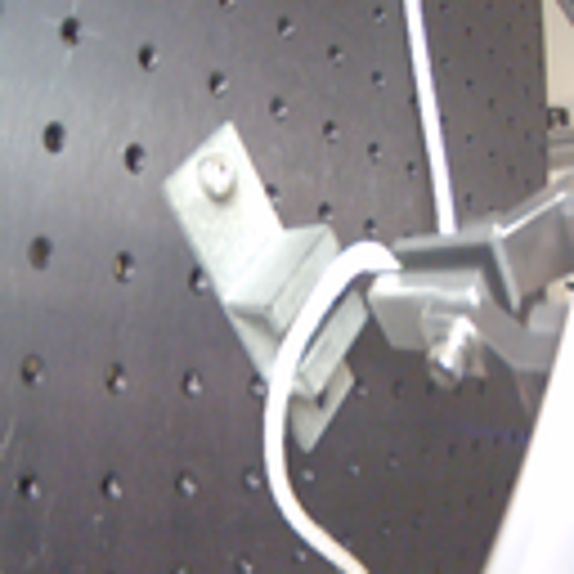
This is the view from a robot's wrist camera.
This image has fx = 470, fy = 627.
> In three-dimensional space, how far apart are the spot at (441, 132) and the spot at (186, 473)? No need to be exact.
17 centimetres
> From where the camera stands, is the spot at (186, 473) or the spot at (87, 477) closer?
The spot at (87, 477)
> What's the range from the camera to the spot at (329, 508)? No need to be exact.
18 centimetres
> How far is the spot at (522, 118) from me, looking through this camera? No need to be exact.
28 centimetres
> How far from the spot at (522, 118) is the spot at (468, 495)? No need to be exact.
18 centimetres
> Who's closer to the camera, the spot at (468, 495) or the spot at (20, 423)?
The spot at (20, 423)
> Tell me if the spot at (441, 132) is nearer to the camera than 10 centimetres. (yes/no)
No
